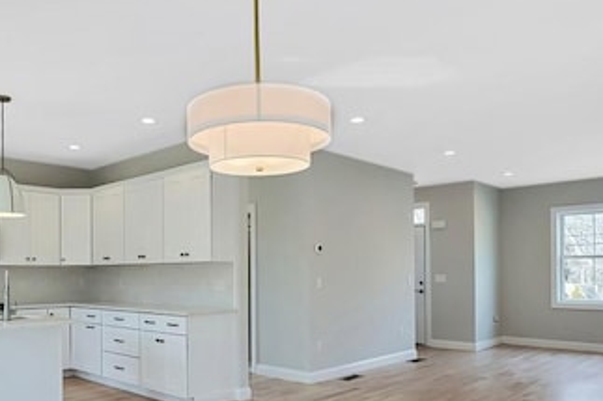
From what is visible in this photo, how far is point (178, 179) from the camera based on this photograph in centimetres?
554

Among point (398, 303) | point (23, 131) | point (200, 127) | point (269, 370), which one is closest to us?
point (200, 127)

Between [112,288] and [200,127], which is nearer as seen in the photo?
[200,127]

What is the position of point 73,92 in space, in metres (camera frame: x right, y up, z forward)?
(-1.74, 0.81, 4.19)

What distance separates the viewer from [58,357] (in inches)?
166

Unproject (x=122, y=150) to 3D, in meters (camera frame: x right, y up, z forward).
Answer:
(-2.02, 0.55, 6.14)

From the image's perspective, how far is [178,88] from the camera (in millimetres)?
4148

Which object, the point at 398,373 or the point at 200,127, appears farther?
the point at 398,373

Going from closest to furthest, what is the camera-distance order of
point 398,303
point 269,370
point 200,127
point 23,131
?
1. point 200,127
2. point 23,131
3. point 269,370
4. point 398,303

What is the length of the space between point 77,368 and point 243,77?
4.07m

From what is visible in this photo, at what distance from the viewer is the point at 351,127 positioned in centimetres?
550

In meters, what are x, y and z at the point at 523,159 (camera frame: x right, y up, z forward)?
(2.66, 0.46, 7.28)

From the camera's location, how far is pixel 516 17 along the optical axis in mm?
3308

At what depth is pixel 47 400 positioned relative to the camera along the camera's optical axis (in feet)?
13.4

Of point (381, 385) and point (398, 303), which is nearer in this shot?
point (381, 385)

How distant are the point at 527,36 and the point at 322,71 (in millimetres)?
1237

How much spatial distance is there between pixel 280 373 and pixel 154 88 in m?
3.61

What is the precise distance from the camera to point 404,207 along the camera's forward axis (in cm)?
785

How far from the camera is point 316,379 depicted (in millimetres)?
6033

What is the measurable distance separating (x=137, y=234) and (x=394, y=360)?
3.76 meters

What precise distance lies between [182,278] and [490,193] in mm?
5579

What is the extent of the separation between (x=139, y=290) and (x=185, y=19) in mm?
4163

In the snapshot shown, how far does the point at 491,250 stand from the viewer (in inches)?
370
